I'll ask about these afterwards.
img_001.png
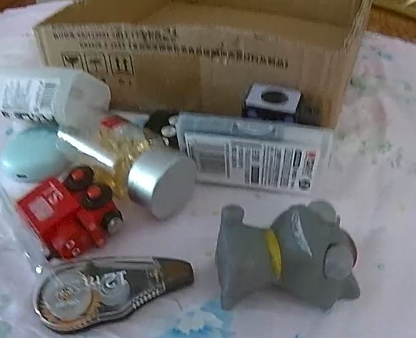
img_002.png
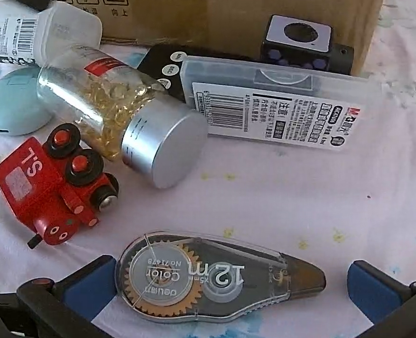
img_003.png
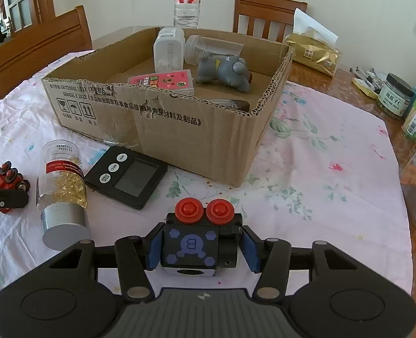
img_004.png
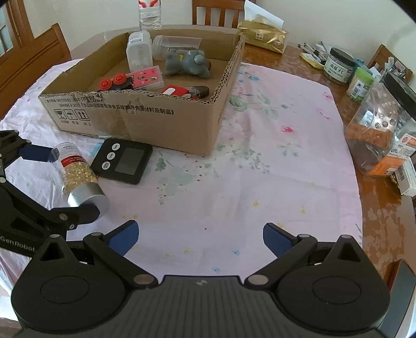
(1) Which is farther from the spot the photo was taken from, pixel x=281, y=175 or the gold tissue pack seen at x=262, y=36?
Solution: The gold tissue pack seen at x=262, y=36 sits farther back.
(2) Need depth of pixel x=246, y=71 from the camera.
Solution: Roughly 32cm.
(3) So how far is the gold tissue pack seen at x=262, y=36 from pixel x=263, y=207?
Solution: It comes to 44cm.
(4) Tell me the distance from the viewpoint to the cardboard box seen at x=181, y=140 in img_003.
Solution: I'd say 17cm.
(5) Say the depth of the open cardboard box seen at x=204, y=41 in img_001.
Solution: About 27cm.
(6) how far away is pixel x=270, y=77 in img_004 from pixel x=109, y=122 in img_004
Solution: The distance is about 29cm.
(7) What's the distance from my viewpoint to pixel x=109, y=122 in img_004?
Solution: Approximately 20cm.
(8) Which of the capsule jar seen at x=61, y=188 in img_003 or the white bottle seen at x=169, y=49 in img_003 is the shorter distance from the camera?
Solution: The capsule jar, it seems.
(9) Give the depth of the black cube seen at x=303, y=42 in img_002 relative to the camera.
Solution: Looks like 16cm.
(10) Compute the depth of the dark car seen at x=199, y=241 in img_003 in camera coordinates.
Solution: The dark car seen at x=199, y=241 in img_003 sits about 12cm away.
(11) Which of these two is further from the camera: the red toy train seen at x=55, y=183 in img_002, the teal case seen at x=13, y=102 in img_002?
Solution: Probably the teal case.
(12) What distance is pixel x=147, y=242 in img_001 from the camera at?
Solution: Somewhere near 23cm.
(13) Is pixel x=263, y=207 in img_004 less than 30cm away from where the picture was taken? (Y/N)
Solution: Y
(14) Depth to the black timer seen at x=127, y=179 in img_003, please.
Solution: The black timer seen at x=127, y=179 in img_003 sits about 18cm away.
